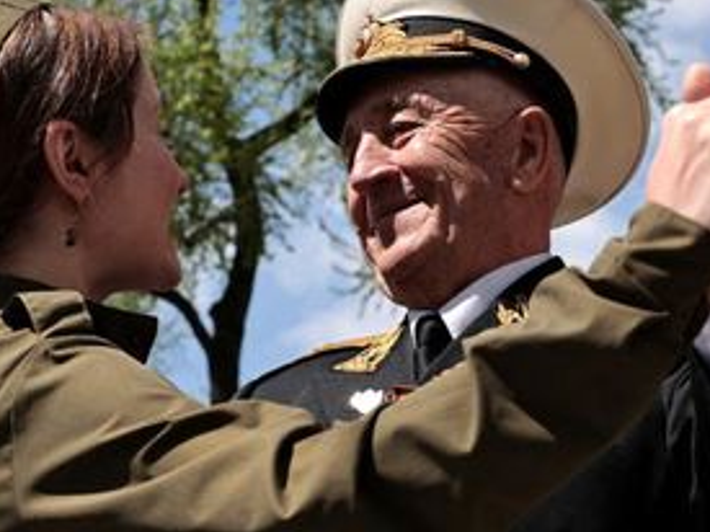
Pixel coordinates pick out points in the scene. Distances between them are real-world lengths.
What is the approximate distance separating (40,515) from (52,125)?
549 millimetres

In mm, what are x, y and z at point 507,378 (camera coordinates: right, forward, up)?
(142, 1607, -105)

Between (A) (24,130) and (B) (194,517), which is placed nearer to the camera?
(B) (194,517)

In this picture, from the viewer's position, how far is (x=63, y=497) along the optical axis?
1.74 meters

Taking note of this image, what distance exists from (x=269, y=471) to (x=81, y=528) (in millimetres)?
215

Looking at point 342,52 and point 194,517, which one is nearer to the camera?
point 194,517

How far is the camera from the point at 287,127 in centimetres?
1947

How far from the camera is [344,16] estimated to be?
3.19 meters

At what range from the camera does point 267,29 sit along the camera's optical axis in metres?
19.8

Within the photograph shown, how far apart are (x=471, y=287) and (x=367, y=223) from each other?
0.71 ft

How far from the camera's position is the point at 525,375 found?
1.60m

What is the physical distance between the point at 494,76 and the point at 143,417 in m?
1.29

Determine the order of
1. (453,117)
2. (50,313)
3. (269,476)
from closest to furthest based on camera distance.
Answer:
(269,476) → (50,313) → (453,117)

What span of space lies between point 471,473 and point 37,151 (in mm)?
781

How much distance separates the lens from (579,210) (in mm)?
3211

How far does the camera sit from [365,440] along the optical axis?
164cm

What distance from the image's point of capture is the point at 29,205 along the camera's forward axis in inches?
84.6

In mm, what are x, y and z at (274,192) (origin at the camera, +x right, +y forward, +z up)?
(-889, 19492, 819)

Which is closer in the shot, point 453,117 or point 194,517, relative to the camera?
point 194,517

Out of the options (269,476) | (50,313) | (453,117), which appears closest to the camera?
(269,476)

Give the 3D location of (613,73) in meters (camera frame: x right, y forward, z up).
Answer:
(0.44, 2.98, 0.33)

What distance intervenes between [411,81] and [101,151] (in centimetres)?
85

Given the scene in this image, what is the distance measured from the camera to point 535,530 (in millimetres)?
2398
